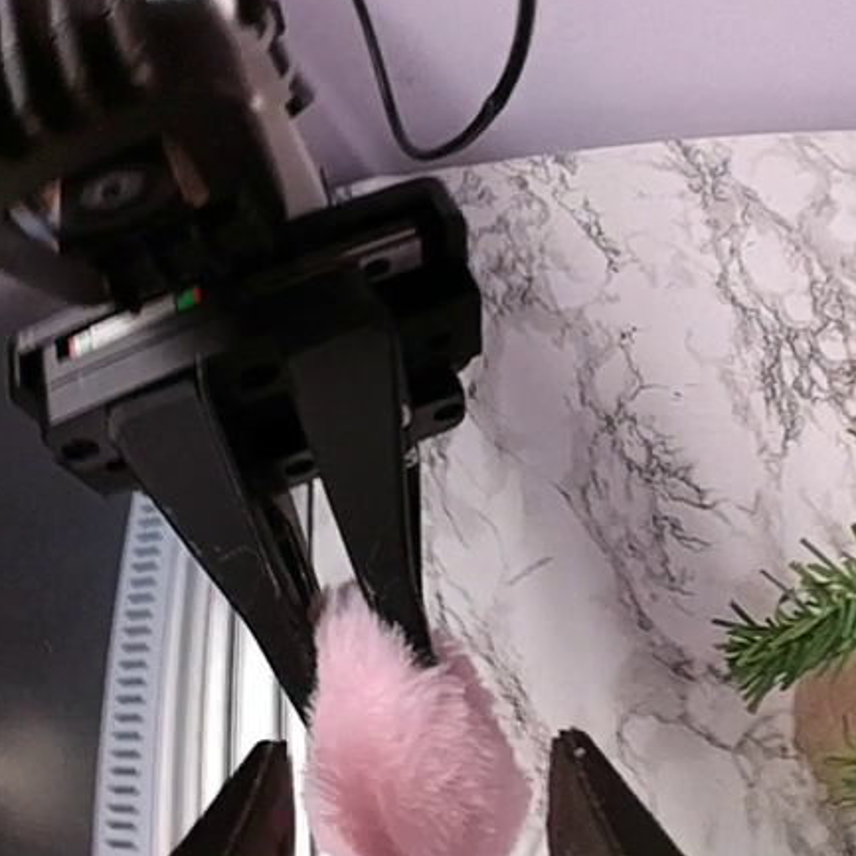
Where does the pink pom-pom sit relative to the end effector, in its frame, along all three axes? Measure in metres.
0.000 left; 0.005 down; 0.001 back
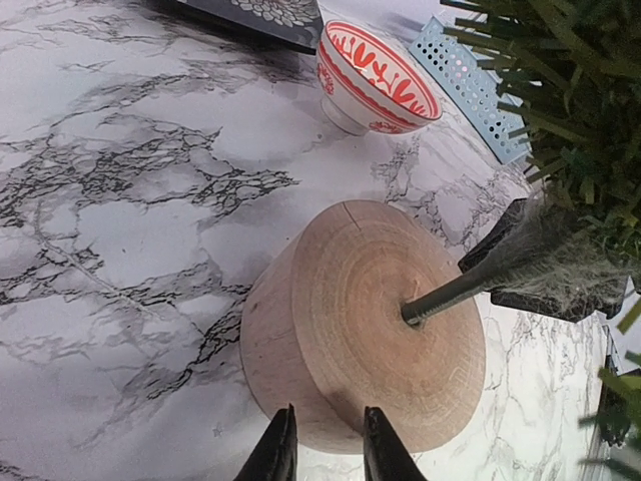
Where does the red patterned bowl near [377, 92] sit relative to the end effector, in its frame, along all three axes? Measure in metres.
0.030 right; 0.094 up; 0.158 forward
